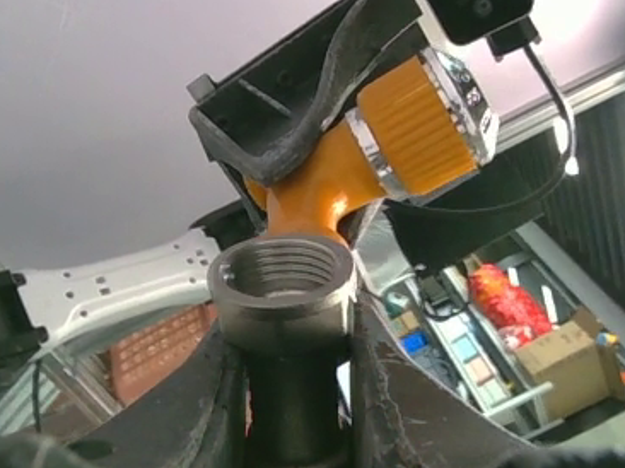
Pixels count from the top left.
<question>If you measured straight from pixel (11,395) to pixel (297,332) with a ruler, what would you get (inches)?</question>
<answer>28.6 inches</answer>
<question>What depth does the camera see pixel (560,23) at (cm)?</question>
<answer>About 82.8 centimeters from the camera.</answer>
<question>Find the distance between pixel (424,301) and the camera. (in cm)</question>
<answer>Close to 463.1 centimeters.</answer>
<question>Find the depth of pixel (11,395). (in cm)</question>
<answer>Close to 73.3 centimeters.</answer>
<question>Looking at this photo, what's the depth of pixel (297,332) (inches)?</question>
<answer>Pixel (297,332) sits about 4.3 inches away.</answer>
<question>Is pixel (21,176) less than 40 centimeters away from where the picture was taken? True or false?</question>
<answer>False.</answer>
